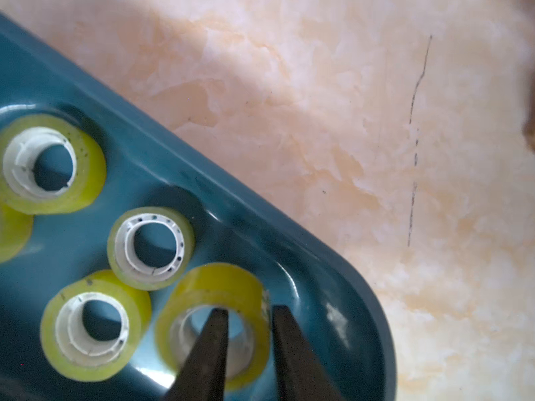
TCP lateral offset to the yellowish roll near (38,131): 11.2 centimeters to the left
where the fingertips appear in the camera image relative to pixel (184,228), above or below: Below
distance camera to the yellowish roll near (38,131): 12.0 centimeters
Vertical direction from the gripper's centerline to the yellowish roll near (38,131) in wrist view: Up
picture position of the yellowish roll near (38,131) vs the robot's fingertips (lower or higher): Higher
